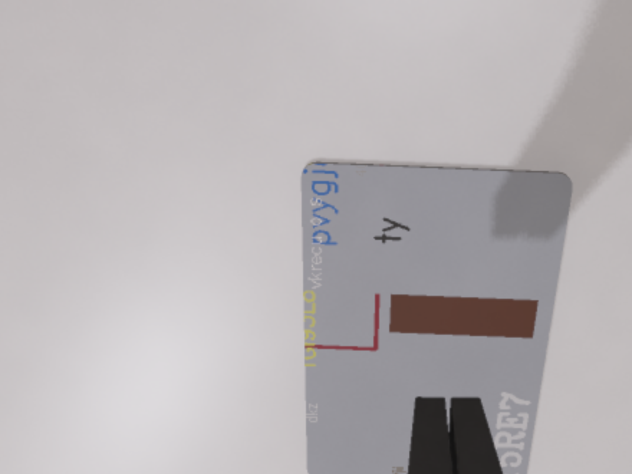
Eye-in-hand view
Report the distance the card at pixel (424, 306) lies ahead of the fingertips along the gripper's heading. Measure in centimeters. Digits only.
2.8
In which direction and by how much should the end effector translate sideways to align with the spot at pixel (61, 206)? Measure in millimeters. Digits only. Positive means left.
+78
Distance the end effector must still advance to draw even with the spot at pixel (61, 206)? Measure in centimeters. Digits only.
2.8
